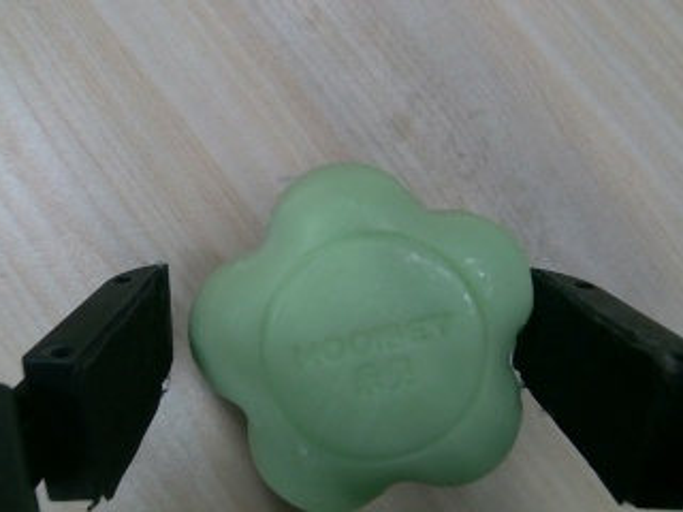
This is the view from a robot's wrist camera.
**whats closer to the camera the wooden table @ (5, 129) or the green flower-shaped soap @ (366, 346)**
The green flower-shaped soap.

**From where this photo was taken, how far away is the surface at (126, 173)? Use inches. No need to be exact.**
About 4 in.

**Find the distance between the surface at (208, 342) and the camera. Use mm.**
About 81 mm.

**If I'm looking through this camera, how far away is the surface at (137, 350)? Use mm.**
About 74 mm.

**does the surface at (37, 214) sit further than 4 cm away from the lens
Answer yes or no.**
Yes.

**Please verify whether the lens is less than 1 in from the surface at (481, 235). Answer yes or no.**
No.

